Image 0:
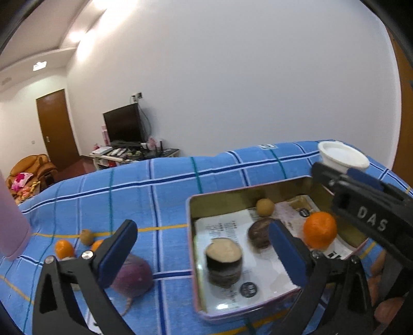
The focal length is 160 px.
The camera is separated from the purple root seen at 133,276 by 0.117 m.
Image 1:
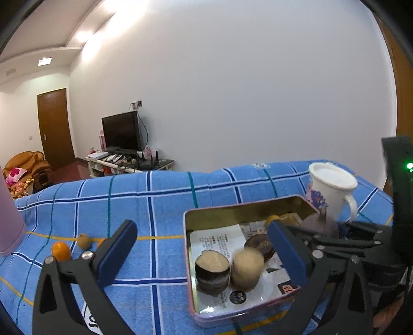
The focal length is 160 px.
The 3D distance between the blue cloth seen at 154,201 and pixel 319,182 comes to 0.271 m.
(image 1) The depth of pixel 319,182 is 0.193 m.
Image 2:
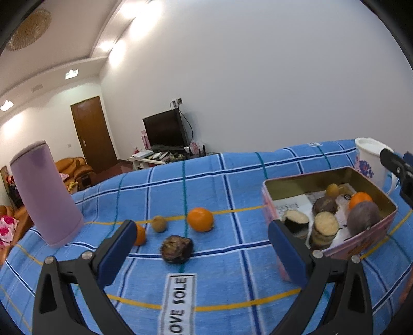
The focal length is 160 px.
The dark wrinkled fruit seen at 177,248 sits 0.180 m from the camera.
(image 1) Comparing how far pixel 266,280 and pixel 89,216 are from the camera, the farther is pixel 89,216.
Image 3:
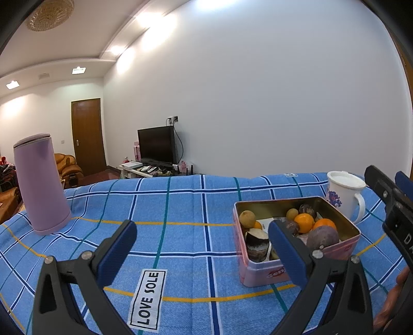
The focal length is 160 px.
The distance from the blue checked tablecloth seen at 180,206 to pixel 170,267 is 0.148 m.
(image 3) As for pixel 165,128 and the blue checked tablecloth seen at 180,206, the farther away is pixel 165,128.
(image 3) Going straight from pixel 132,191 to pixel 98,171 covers 4.282 m.
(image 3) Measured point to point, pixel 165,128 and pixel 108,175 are 2.585 m apart.
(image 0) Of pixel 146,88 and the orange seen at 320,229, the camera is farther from pixel 146,88.
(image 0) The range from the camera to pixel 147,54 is 1.198 m.
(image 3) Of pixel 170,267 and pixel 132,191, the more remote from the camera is pixel 132,191.
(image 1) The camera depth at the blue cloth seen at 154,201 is 0.261 m.
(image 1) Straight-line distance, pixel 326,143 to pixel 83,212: 1.329 m.
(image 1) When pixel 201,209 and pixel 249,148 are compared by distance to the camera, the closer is pixel 201,209.
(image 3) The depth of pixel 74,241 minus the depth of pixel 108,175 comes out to -3.199 m.
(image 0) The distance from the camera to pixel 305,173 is 0.263 m.
